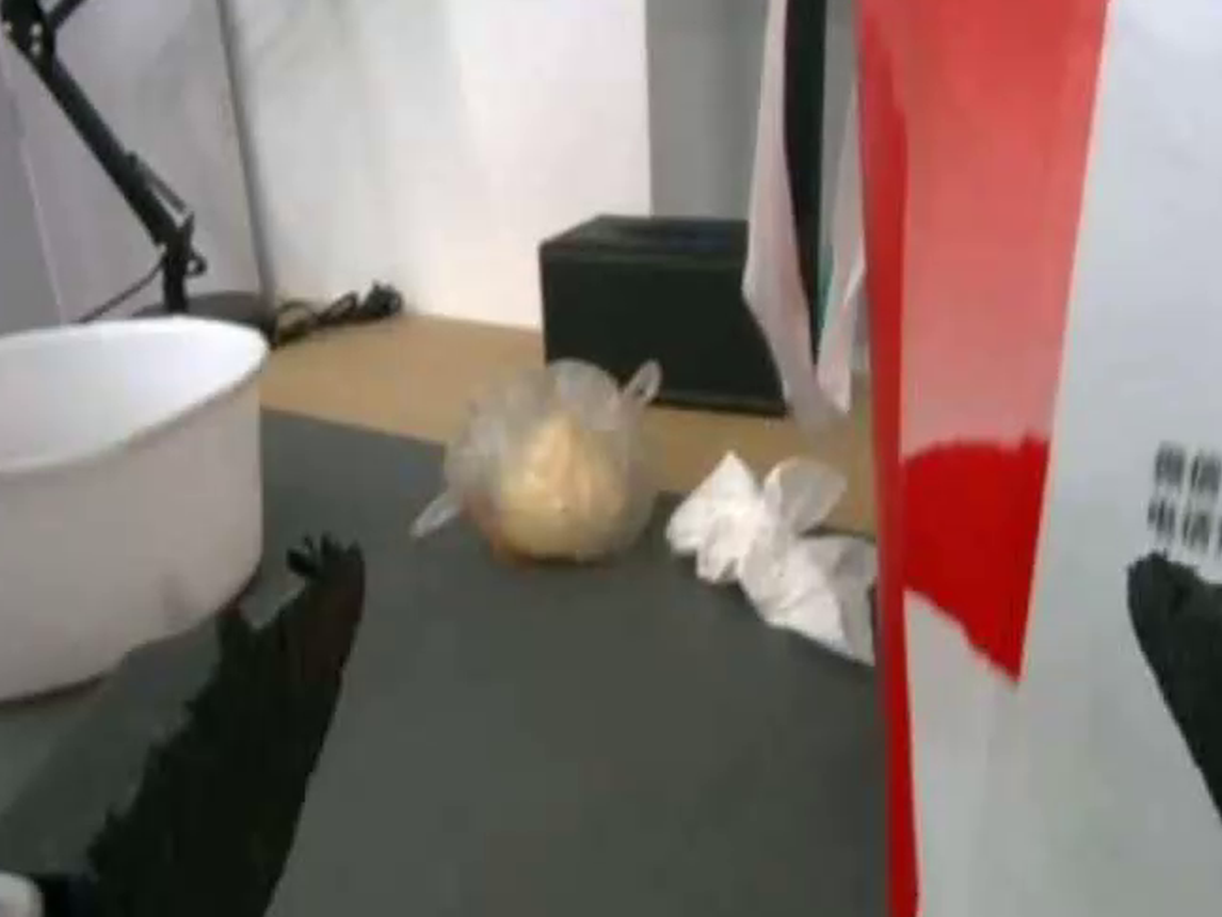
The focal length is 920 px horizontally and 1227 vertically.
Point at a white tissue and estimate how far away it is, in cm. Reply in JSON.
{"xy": [739, 526], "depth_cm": 48.6}
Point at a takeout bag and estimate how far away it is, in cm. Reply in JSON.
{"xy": [1215, 164], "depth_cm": 12.6}
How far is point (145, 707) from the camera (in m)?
0.08
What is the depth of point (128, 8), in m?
1.05
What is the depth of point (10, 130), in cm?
120.4
